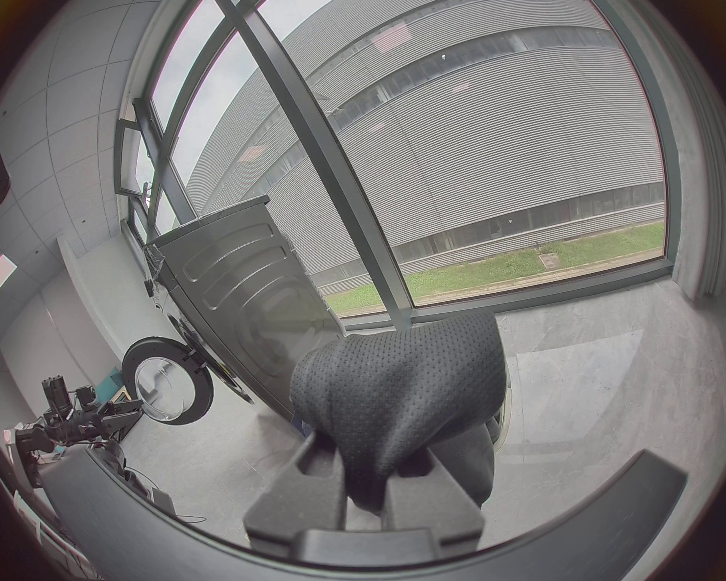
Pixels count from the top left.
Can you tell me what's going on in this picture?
A gripper holds up a piece of dark, dotted fabric in a room with a front-loading washing machine, its round door open, beside large windows facing a big grey building.
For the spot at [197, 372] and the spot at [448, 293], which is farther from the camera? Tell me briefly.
The spot at [448, 293] sits farther back.
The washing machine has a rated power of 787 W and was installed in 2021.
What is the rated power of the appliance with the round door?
787 W
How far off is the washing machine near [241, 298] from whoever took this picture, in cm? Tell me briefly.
About 49.3 cm.
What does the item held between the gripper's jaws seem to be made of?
It seems to be made of soft, textured fabric.
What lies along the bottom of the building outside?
A strip of green grass is next to the base of the building.
